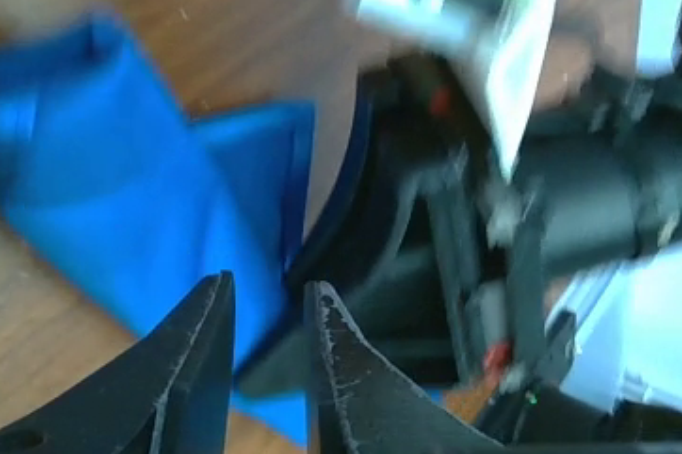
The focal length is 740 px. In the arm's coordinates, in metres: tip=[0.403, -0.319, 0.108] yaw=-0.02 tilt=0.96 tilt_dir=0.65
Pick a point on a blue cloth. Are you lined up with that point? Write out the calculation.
Blue cloth: at (142, 200)
Going straight down, the gripper lands at: (91, 215)
Gap right in the picture: about 0.015 m
Gap up in the picture: about -0.001 m
Picture right, in the arm's axes = (cos(yaw), sin(yaw)) = (cos(-0.02), sin(-0.02)) = (1.000, -0.020)
Picture up, in the arm's axes = (-sin(yaw), cos(yaw)) = (0.020, 1.000)
Move = gap right * picture right + gap up * picture up = 0.015 * (1.000, -0.020) + (-0.001) * (0.020, 1.000) = (0.015, -0.001) m
Target = tip + move = (0.403, -0.319) + (0.015, -0.001) = (0.418, -0.320) m
Length of the move = sqrt(0.015^2 + (-0.001)^2) = 0.015 m
Lined up (within 0.02 m)? 0.015 < 0.02, so yes
